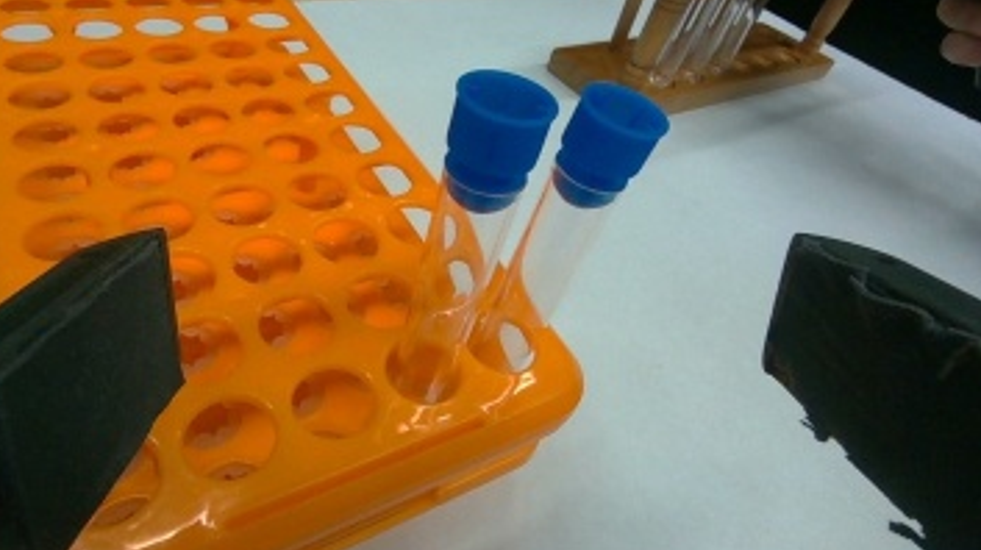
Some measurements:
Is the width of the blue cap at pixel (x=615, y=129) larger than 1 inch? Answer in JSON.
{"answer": false}
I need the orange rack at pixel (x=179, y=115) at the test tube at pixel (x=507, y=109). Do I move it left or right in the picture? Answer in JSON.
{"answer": "right"}
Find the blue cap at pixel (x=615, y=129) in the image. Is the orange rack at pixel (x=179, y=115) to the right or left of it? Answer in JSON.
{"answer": "left"}
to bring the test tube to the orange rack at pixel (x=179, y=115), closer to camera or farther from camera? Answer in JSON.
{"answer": "farther"}
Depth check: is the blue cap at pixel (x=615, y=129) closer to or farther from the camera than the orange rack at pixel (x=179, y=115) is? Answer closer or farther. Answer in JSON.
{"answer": "closer"}
